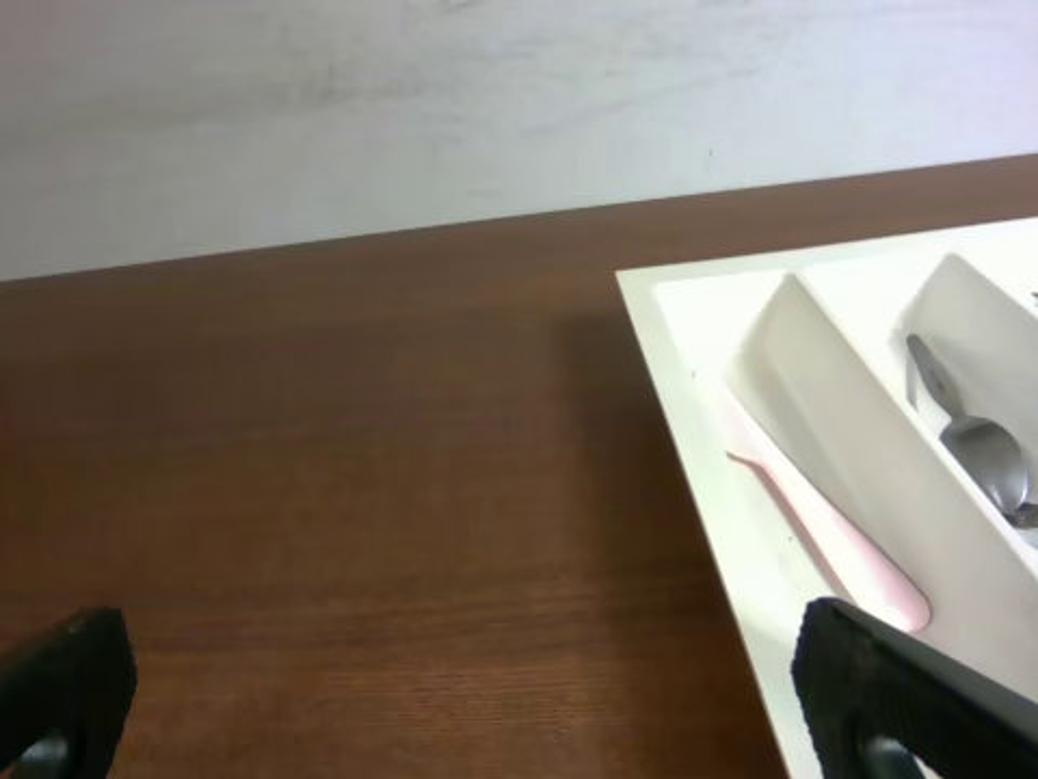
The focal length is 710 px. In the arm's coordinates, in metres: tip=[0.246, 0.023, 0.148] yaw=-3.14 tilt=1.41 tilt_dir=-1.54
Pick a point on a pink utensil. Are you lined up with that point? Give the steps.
Pink utensil: pixel (872, 581)
Where the gripper would land, going straight down: below the image
Gap right in the image: about 0.136 m
Gap up in the image: about 0.121 m
Image right, in the arm's axes = (cos(yaw), sin(yaw)) = (cos(-3.14), sin(-3.14)) = (-1.000, -0.002)
Image up, in the arm's axes = (-sin(yaw), cos(yaw)) = (0.002, -1.000)
Move = gap right * image right + gap up * image up = 0.136 * (-1.000, -0.002) + 0.121 * (0.002, -1.000) = (-0.136, -0.121) m
Target = tip + move = (0.246, 0.023) + (-0.136, -0.121) = (0.110, -0.098) m
Distance to move = sqrt((-0.136)^2 + (-0.121)^2) = 0.182 m
Lined up (within 0.02 m)? 0.182 >= 0.02, so no
